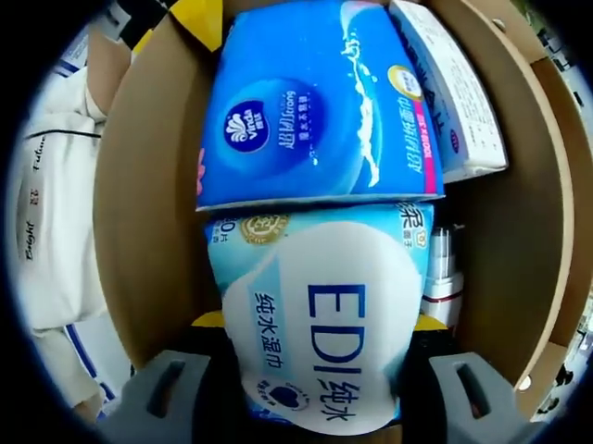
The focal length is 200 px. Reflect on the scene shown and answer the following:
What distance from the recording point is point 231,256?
2.85 inches

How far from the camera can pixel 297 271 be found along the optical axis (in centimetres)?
6.3

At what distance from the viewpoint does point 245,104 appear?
57 mm

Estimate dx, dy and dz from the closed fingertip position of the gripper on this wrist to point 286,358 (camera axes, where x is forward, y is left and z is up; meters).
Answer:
(-0.065, 0.021, 0.004)

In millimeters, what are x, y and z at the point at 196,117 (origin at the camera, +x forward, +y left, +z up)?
(81, 64, 60)

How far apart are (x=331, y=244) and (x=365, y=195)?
1.9cm

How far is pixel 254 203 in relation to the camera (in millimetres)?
61

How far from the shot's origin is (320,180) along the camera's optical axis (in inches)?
2.26

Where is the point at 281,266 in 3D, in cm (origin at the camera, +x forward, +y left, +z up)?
(6.5, 1.1, -1.4)

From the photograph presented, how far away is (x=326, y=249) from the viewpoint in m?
0.062

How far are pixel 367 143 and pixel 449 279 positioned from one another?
0.086 meters

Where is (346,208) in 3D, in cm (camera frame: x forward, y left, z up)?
(6.5, -1.1, 0.6)

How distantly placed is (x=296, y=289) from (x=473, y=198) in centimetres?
9.6

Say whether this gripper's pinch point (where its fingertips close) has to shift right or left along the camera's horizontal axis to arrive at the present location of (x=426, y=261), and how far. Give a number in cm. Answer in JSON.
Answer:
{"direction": "right", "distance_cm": 3.1}

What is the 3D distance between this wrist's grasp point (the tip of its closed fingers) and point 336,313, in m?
0.074

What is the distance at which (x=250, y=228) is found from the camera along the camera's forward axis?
72 mm

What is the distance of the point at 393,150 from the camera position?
5.5cm

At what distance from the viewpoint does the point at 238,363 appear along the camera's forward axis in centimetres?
6.7

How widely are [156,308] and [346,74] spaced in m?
0.115

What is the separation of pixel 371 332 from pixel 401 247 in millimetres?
30
